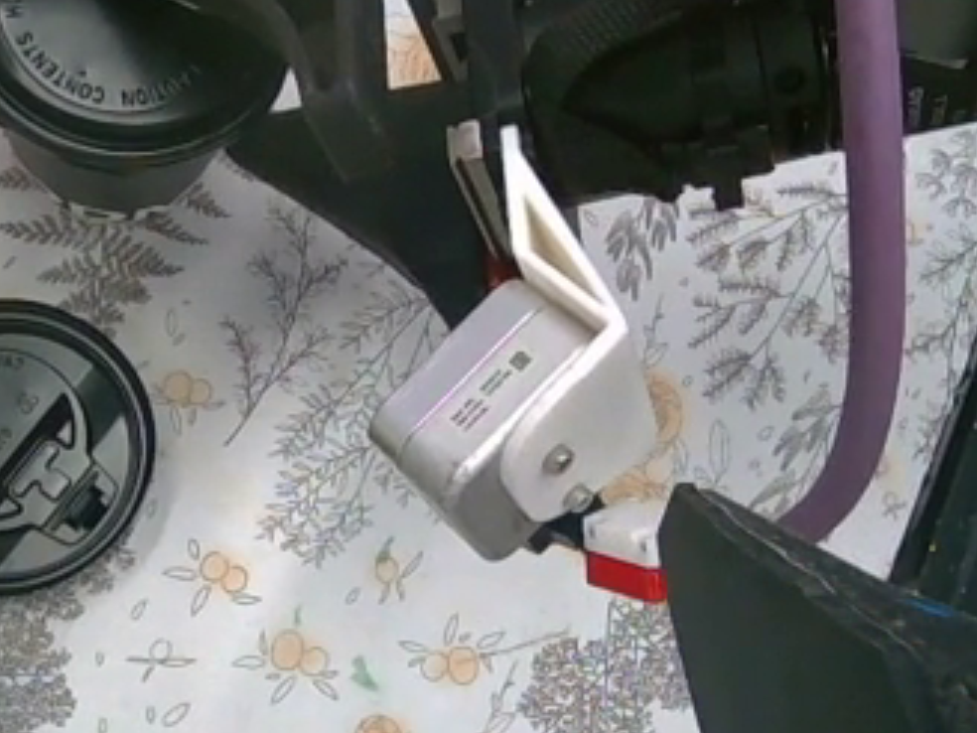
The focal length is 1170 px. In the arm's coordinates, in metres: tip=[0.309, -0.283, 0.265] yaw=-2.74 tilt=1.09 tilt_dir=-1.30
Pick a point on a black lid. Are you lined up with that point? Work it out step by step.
Black lid: pixel (90, 64)
Where the gripper would land, going straight down: (161, 569)
Gap right in the picture ~ -0.031 m
Gap up in the picture ~ 0.117 m
Picture right, in the arm's axes = (cos(yaw), sin(yaw)) = (cos(-2.74), sin(-2.74)) = (-0.920, -0.391)
Picture up, in the arm's axes = (-sin(yaw), cos(yaw)) = (0.391, -0.920)
Move = gap right * picture right + gap up * picture up = -0.031 * (-0.920, -0.391) + 0.117 * (0.391, -0.920) = (0.074, -0.096) m
Goal = tip + move = (0.309, -0.283) + (0.074, -0.096) = (0.383, -0.379) m
Distance to move = sqrt(0.074**2 + (-0.096)**2) = 0.121 m
Lined up (within 0.02 m)? 0.121 >= 0.02, so no
